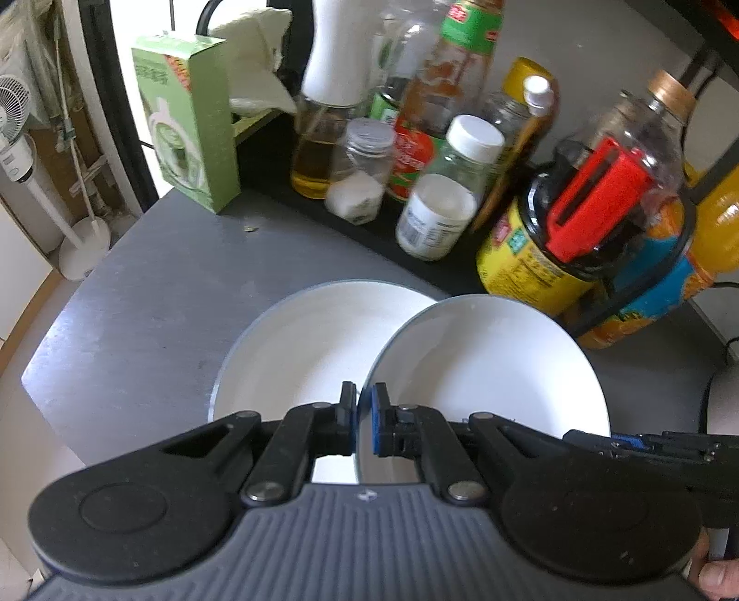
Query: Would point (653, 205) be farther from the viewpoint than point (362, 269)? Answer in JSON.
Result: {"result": false}
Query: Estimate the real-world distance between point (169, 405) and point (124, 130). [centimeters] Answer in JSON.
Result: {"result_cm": 92.1}
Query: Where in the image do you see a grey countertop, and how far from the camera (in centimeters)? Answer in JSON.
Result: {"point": [153, 318], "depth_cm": 24.4}
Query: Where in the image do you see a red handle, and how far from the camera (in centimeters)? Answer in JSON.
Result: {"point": [596, 203], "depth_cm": 17.0}
